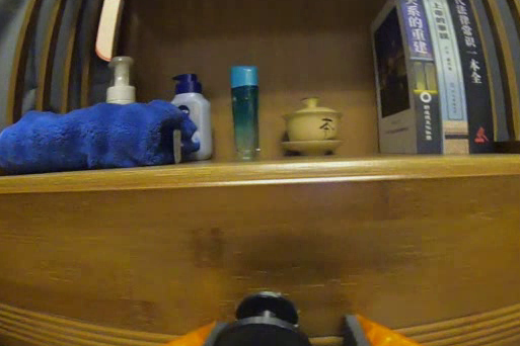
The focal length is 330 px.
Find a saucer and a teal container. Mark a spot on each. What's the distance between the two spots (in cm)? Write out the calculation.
Saucer: pixel (304, 147), depth: about 44.3 cm
Teal container: pixel (241, 71), depth: about 42.8 cm
Gap across the image: about 14.9 cm
Depth gap = 44.3 - 42.8 = 1.5 cm
Straight-line distance = sqrt(gap across the image^2 + depth gap^2) = sqrt(14.9^2 + 1.5^2) = 15.0 cm
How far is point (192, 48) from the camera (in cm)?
49.8
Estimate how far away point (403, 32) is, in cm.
34.5
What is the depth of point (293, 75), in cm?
50.7
